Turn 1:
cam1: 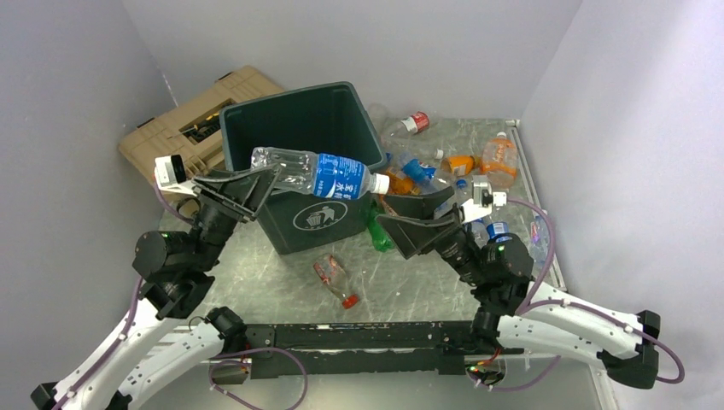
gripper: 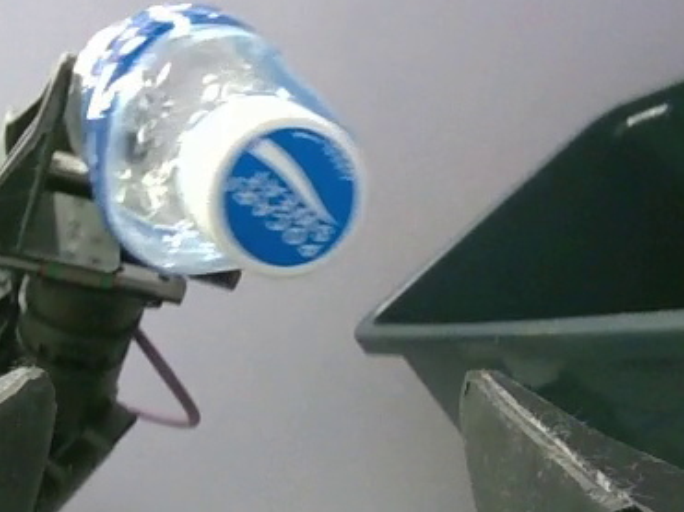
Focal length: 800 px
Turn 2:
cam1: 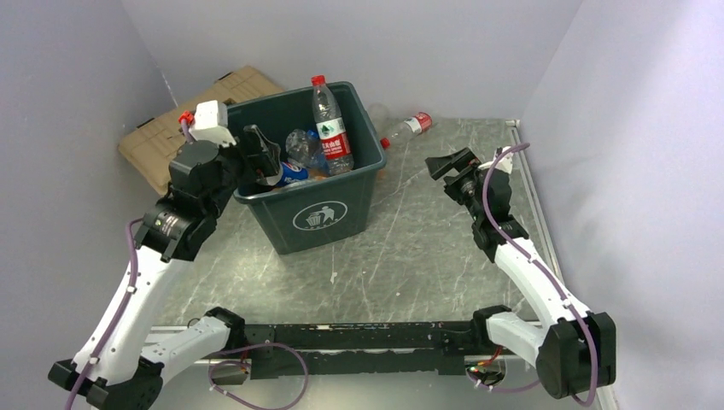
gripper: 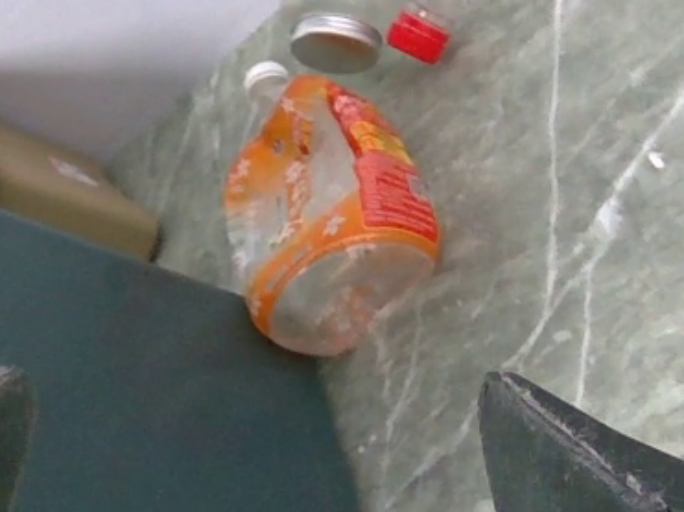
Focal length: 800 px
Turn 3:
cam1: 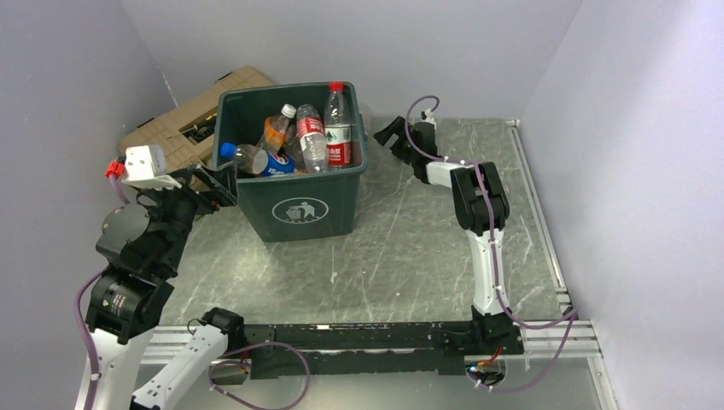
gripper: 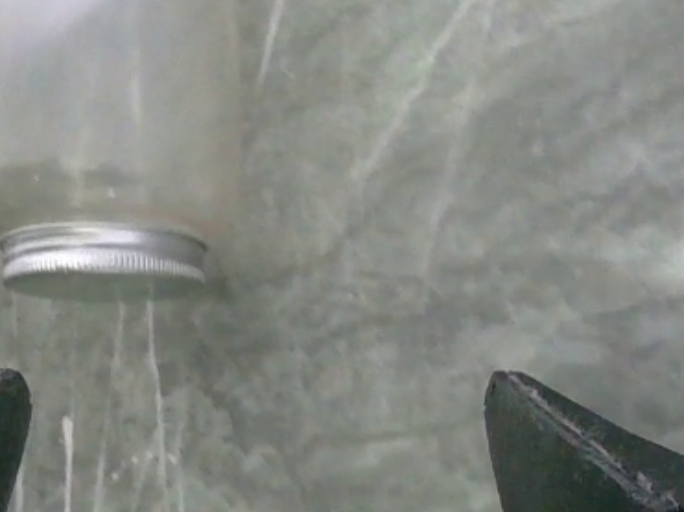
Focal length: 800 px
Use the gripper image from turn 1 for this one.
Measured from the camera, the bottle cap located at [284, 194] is 13.4 centimetres away.
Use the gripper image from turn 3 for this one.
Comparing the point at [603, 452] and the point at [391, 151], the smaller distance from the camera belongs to the point at [603, 452].
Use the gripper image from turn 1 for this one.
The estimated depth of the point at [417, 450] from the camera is 86.0 centimetres.
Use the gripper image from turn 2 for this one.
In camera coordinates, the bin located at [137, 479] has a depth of 32.1 centimetres.
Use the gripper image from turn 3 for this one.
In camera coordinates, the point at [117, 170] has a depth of 19.6 centimetres.
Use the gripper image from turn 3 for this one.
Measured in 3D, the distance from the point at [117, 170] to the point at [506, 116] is 9.4 centimetres.
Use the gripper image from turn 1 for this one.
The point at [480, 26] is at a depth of 85.2 centimetres.
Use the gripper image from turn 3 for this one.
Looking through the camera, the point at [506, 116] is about 17.5 centimetres away.
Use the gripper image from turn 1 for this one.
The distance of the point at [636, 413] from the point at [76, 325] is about 24.4 centimetres.
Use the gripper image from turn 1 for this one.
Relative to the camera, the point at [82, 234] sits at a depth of 32.9 centimetres.
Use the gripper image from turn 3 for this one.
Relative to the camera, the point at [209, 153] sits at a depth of 21.5 centimetres.
